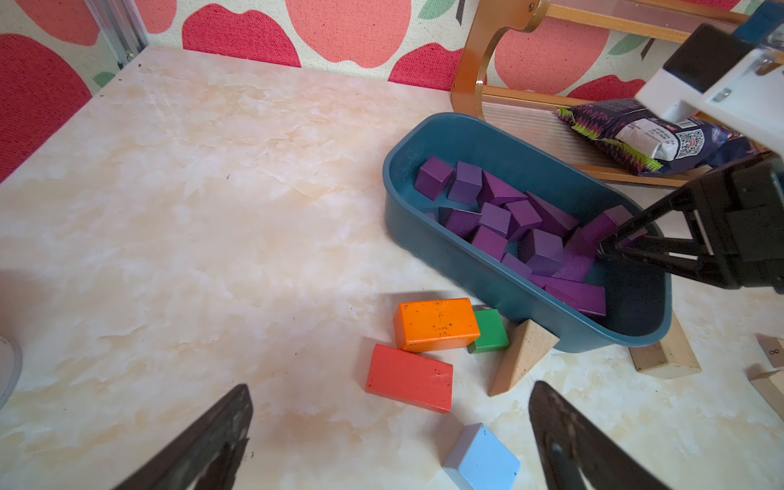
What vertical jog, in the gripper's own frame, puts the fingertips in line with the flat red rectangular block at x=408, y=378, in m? Move the gripper 0.081 m down.
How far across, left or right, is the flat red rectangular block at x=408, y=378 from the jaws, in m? It's 0.015 m to the right.
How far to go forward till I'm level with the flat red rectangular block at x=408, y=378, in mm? Around 69 mm forward.
